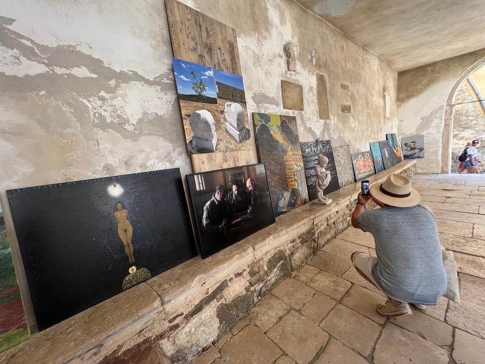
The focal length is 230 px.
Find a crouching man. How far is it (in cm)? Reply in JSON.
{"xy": [400, 247], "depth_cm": 144.1}
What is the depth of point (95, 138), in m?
1.40
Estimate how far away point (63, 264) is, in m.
1.24
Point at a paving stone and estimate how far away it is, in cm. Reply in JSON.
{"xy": [426, 327], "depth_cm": 149.2}
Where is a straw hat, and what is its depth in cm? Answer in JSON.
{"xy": [396, 192], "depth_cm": 146.9}
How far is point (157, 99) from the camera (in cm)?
163.0
